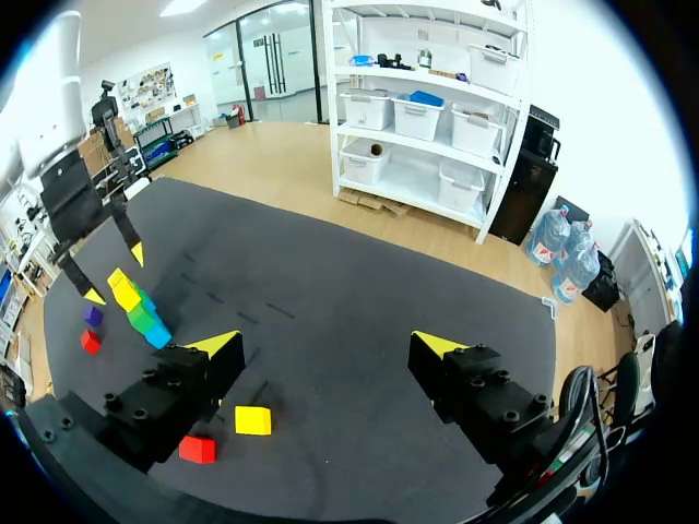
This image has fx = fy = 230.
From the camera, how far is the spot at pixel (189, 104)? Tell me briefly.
3063 millimeters from the camera.
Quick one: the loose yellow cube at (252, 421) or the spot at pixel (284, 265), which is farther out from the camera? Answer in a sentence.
The spot at pixel (284, 265) is further.
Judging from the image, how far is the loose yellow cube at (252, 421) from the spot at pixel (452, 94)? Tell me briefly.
Somewhere around 1832 millimeters.
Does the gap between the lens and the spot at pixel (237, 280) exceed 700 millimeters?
No.
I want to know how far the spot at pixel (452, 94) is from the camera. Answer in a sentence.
I'd estimate 1149 millimeters.
